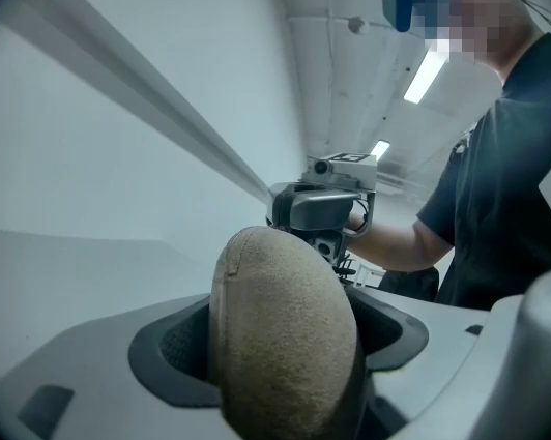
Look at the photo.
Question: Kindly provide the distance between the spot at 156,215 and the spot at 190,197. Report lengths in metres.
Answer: 0.265 metres

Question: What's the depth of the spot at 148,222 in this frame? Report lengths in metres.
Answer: 0.737 metres

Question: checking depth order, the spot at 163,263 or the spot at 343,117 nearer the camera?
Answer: the spot at 163,263

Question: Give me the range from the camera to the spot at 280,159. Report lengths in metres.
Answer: 2.066 metres

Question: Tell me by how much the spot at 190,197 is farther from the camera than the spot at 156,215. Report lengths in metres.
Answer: 0.206 metres

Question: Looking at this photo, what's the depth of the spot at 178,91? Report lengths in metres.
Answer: 0.505 metres

